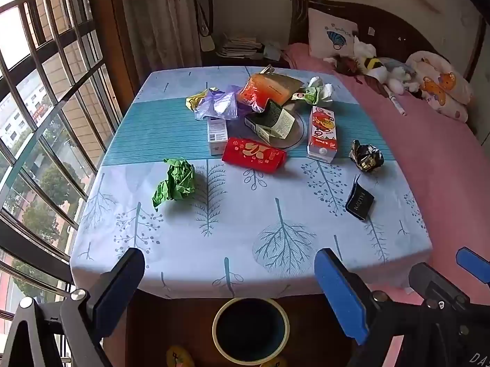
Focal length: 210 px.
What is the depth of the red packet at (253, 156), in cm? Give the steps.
True span ~ 4.6 cm
Edge pixels: (251, 168), (257, 141)
Span in the image = sqrt((257 - 251)**2 + (168 - 141)**2) = 28 px
Depth = focal length * true span / span in the image = 210 * 4.6 / 28 = 34.5 cm
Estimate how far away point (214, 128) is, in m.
0.382
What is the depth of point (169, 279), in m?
0.267
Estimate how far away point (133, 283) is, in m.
0.092
